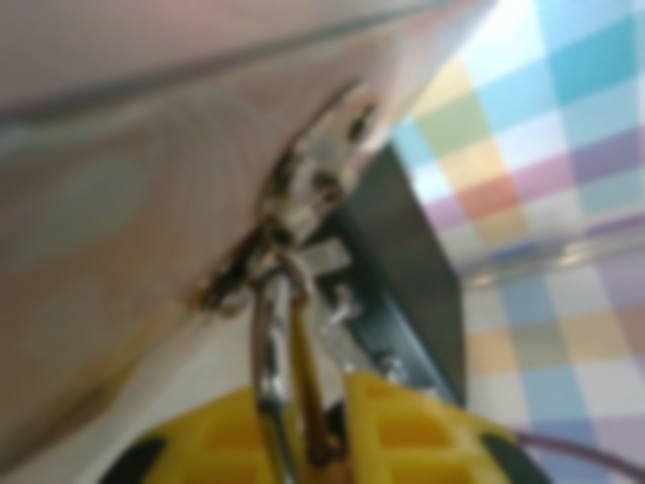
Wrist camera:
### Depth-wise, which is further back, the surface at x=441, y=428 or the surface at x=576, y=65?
The surface at x=576, y=65.

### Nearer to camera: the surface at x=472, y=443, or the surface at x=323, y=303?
The surface at x=472, y=443.

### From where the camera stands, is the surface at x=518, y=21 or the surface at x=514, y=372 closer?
The surface at x=518, y=21.

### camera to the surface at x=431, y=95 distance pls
53 centimeters.

